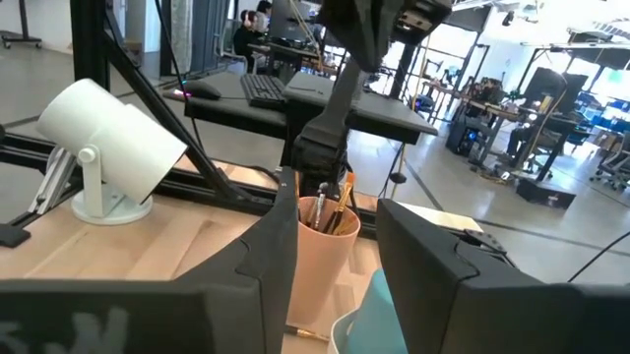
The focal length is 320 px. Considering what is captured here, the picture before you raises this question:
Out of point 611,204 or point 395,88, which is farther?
point 611,204

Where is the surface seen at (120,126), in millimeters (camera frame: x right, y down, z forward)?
(-240, -64, 395)

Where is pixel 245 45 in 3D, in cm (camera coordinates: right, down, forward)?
(-82.7, -162.6, 390.6)

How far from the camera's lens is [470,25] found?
4651 mm

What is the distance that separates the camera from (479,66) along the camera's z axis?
4.631 m

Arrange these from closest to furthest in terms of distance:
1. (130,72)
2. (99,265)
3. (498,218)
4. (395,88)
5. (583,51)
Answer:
(99,265) → (130,72) → (395,88) → (498,218) → (583,51)

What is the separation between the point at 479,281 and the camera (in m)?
0.057

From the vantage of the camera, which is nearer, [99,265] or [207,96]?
[99,265]

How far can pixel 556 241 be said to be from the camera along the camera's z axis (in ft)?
9.712

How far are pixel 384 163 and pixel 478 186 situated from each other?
49.06 inches

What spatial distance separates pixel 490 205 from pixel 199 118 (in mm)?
3407

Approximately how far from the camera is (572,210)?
3843mm

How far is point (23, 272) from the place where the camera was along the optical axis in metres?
0.337

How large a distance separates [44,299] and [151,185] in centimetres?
41.9

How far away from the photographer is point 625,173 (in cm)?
408.0

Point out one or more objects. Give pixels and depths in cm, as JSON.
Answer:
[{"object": "cup", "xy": [328, 258], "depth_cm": 31.2}]

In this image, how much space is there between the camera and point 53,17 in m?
4.192

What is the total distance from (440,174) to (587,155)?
87.85 inches
